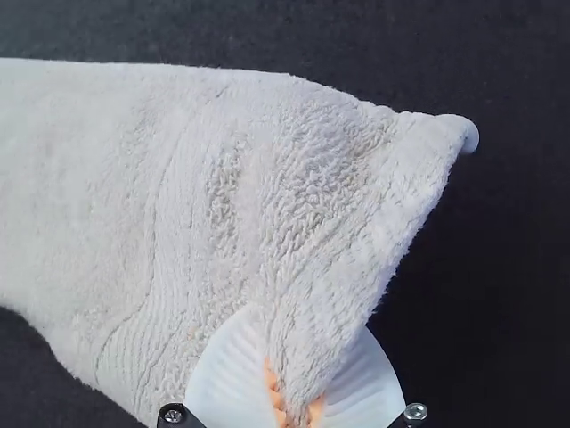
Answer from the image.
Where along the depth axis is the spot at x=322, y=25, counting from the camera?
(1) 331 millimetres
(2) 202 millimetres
(2) 202 millimetres
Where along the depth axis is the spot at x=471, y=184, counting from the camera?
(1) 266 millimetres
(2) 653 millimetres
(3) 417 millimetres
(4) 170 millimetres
(4) 170 millimetres
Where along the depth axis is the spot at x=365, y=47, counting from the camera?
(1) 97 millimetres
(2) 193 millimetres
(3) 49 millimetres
(2) 193 millimetres
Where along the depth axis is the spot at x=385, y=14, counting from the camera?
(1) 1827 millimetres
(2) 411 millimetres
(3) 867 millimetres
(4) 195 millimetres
(4) 195 millimetres
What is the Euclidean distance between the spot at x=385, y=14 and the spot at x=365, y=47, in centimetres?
2.1 centimetres
